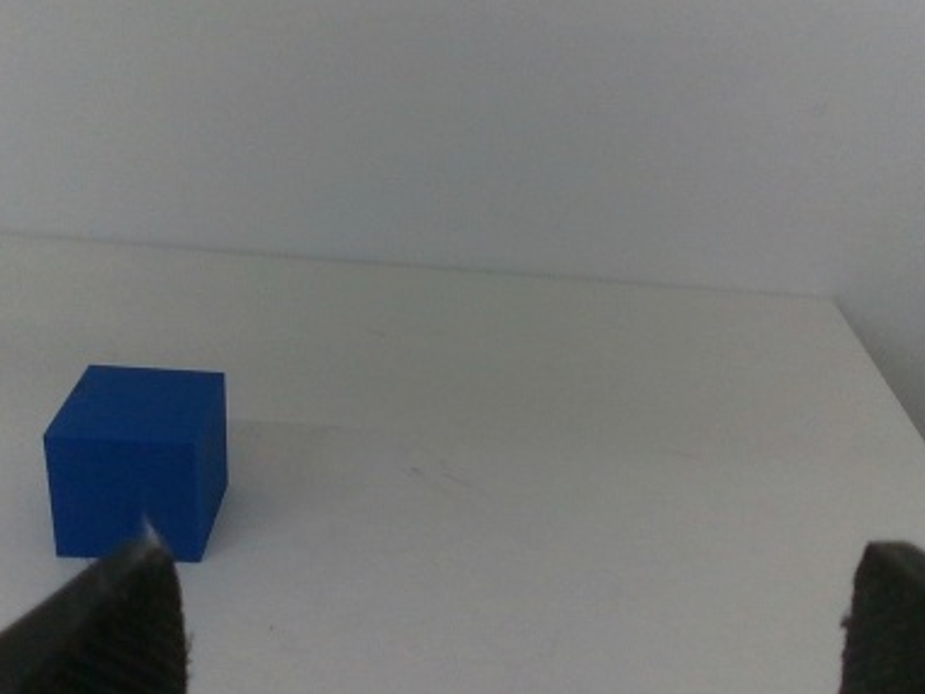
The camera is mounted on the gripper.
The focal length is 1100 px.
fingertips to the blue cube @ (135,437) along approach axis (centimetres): 23.2
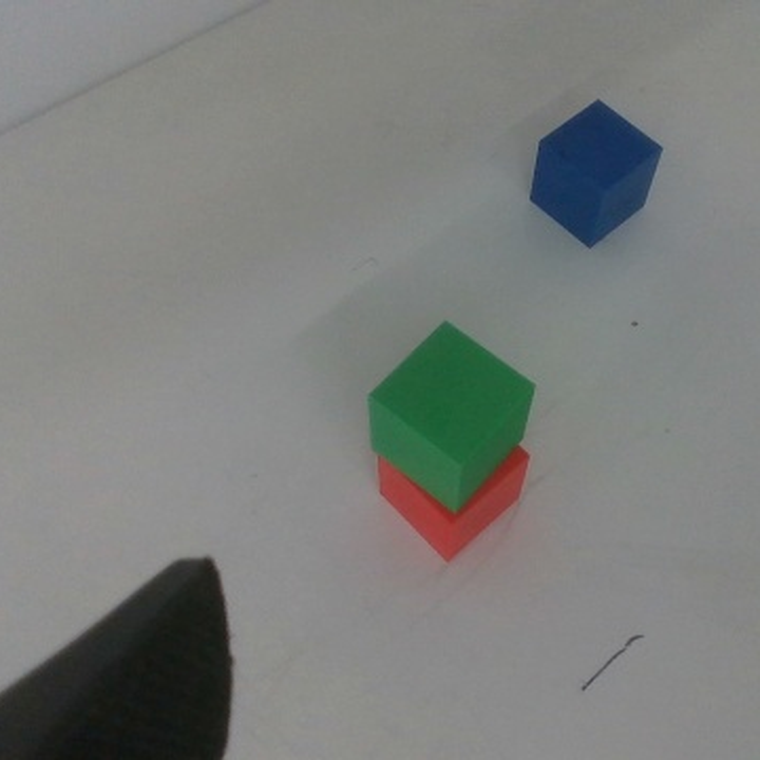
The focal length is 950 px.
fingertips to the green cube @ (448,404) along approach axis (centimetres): 25.1
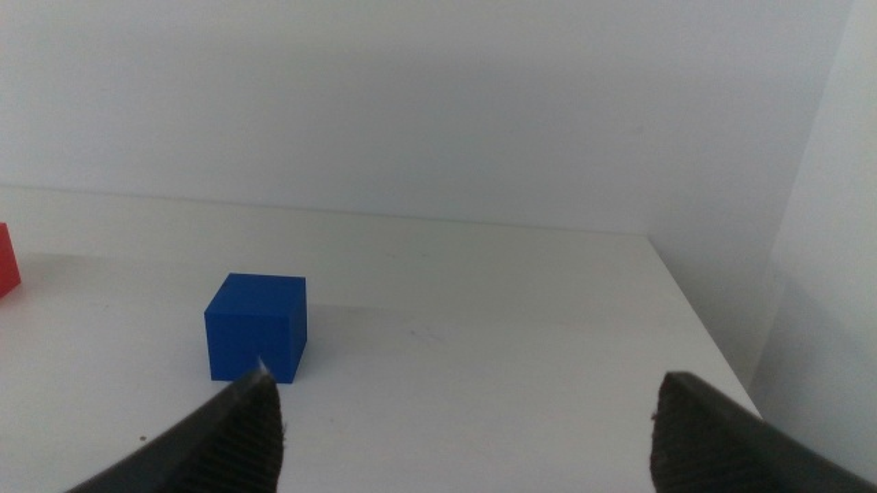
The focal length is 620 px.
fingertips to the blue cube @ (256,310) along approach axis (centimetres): 23.6
